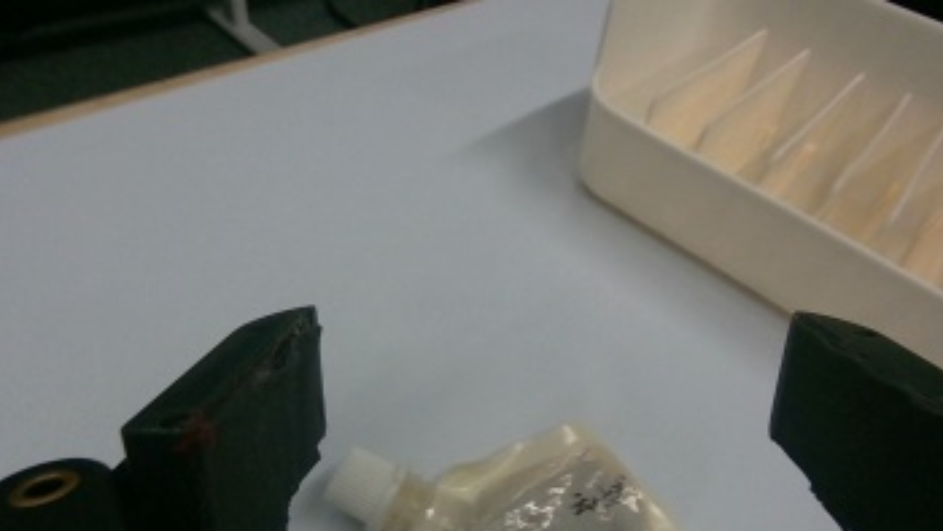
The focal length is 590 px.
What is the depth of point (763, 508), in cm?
19.6
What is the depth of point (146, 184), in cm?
25.1
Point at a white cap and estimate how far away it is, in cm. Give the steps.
Location: (367, 481)
Opposite edges: (334, 474), (392, 503)
Apparent size = √((392 - 334)² + (503 - 474)²) = 65 px
True size ≈ 1.8 cm
Distance from the camera = focal length × true size / apparent size = 590 × 1.8 / 65 = 16.3 cm
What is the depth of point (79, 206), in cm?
23.5
